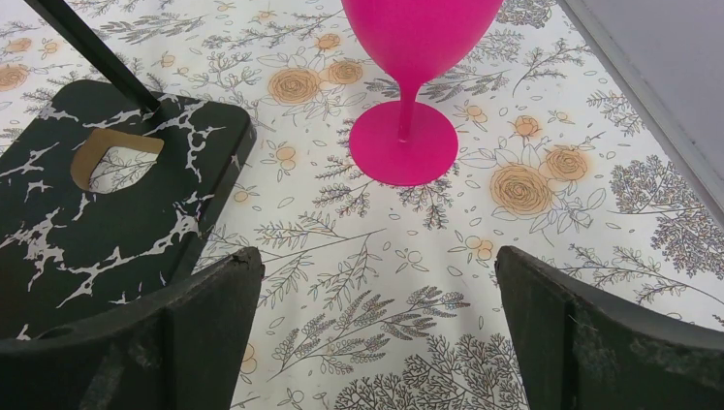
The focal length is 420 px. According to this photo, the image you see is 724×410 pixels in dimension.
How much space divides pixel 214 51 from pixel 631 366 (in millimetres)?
355

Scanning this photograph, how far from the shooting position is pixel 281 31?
35.5cm

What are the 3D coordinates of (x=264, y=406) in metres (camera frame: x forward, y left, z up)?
(0.206, 0.048, -0.099)

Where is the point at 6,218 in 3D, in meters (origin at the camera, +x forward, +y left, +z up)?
(0.243, 0.201, -0.008)

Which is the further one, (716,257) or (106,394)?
(716,257)

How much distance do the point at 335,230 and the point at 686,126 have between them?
299mm

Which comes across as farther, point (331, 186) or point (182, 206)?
point (331, 186)

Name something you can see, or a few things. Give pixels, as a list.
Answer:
- magenta glass (406, 84)

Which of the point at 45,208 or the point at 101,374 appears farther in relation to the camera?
the point at 45,208

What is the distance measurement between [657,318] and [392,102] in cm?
24.8

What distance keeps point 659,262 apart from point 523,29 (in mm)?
219

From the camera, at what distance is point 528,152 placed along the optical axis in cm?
28.3

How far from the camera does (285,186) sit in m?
0.273

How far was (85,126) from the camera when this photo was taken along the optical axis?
10.95 inches

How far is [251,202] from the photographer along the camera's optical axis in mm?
268

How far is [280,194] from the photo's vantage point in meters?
0.270

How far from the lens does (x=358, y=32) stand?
194 mm

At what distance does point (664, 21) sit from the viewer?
13.65 inches
